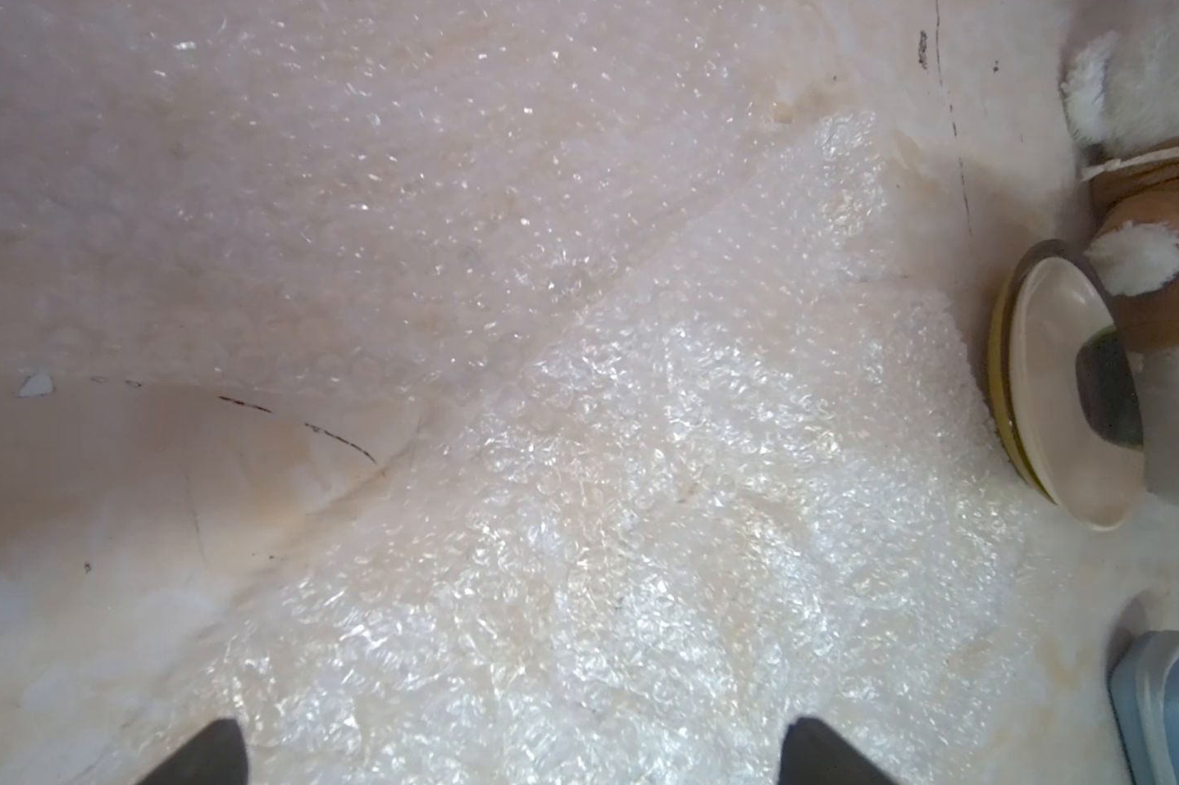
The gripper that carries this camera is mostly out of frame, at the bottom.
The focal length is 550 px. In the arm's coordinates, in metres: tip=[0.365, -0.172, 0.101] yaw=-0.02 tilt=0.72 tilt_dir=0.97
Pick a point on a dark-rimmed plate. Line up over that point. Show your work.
Dark-rimmed plate: at (1054, 397)
Where the gripper would land: (392, 641)
Offset right in the image ≈ 0.413 m
Offset up in the image ≈ 0.101 m
Image right, in the arm's axes = (cos(yaw), sin(yaw)) = (cos(-0.02), sin(-0.02)) = (1.000, -0.020)
Image up, in the arm's axes = (-sin(yaw), cos(yaw)) = (0.020, 1.000)
Move = offset right * image right + offset up * image up = 0.413 * (1.000, -0.020) + 0.101 * (0.020, 1.000) = (0.415, 0.093) m
New position = tip + move = (0.365, -0.172) + (0.415, 0.093) = (0.780, -0.079) m
Length of the move = sqrt(0.415^2 + 0.093^2) = 0.425 m
Lined up to begin with (within 0.02 m)? 0.425 >= 0.02, so no
